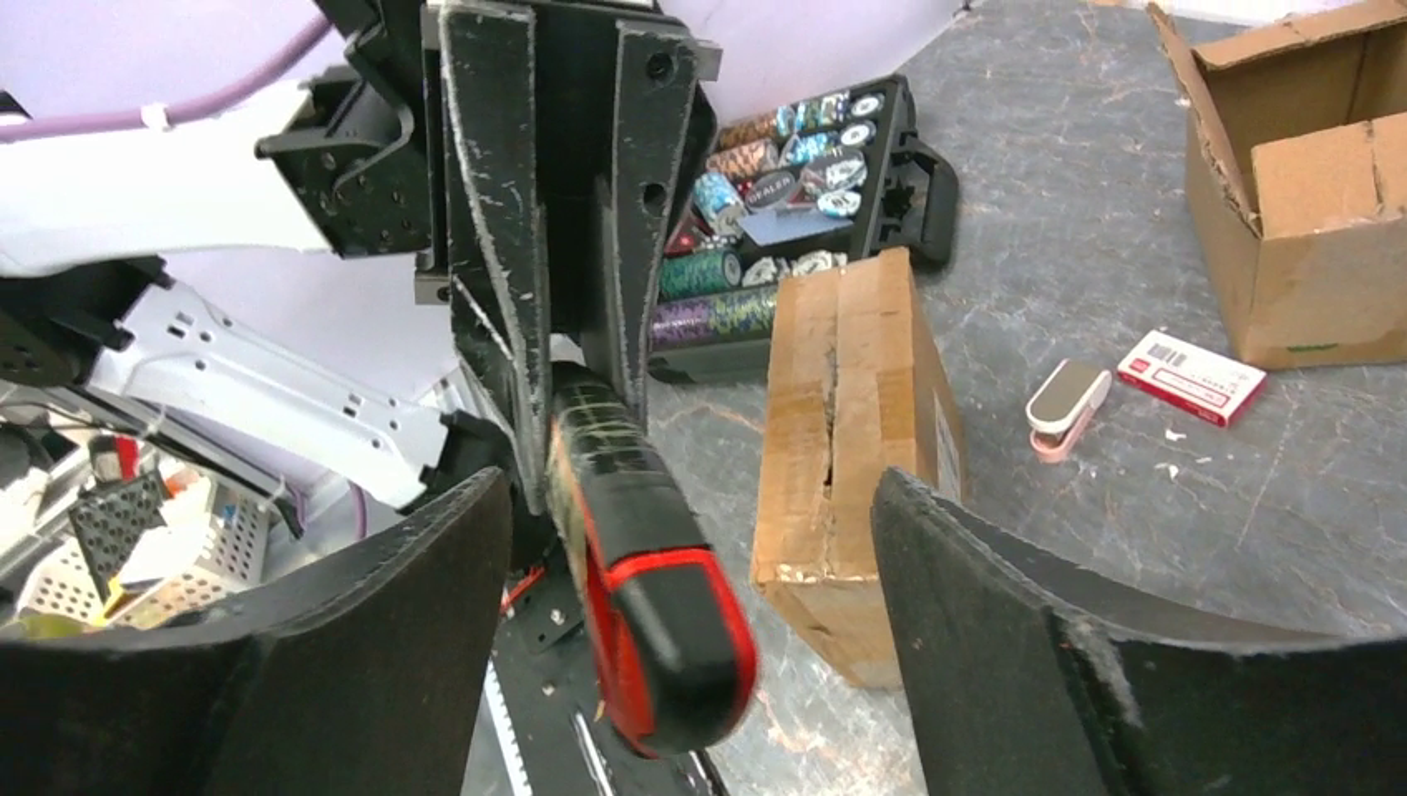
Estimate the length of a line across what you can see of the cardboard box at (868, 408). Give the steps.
Actual size ≈ 23.8 cm
Opposite edges: (845, 677), (882, 256)
Size in pixels = √((882 - 845)² + (677 - 256)²) = 423 px
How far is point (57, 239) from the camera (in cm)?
33.3
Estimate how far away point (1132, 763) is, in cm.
6.2
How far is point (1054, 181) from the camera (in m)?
0.598
